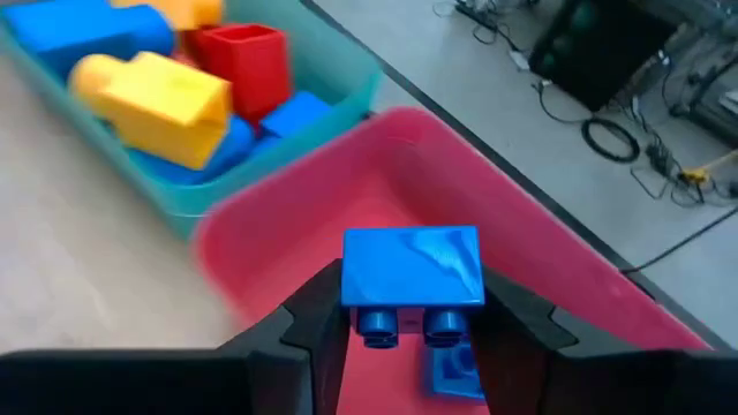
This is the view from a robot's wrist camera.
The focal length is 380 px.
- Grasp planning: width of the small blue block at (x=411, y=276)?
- 0.030 m
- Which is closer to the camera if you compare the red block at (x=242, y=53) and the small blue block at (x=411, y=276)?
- The small blue block
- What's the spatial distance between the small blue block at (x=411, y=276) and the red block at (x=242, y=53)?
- 0.155 m
